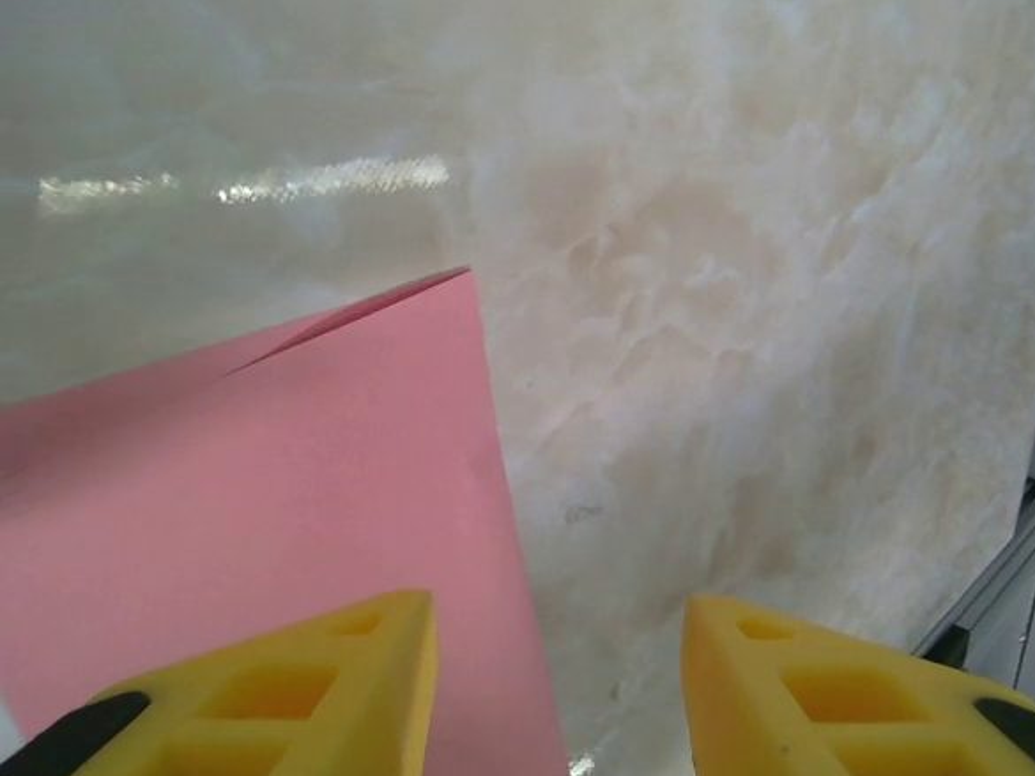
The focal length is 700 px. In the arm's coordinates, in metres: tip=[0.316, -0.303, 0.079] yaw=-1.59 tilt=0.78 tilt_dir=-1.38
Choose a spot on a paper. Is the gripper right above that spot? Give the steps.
Paper: pixel (222, 494)
Spot straight below the gripper: (348, 481)
Error right in the picture ≈ -0.023 m
Error up in the picture ≈ 0.005 m
Picture right, in the arm's axes = (cos(yaw), sin(yaw)) = (cos(-1.59), sin(-1.59)) = (-0.019, -1.000)
Picture up, in the arm's axes = (-sin(yaw), cos(yaw)) = (1.000, -0.019)
Move = error right * picture right + error up * picture up = -0.023 * (-0.019, -1.000) + 0.005 * (1.000, -0.019) = (0.005, 0.023) m
Goal = tip + move = (0.316, -0.303) + (0.005, 0.023) = (0.321, -0.280) m
Distance to move = sqrt(0.005^2 + 0.023^2) = 0.024 m
Lined up (within 0.02 m)? 0.024 >= 0.02, so no
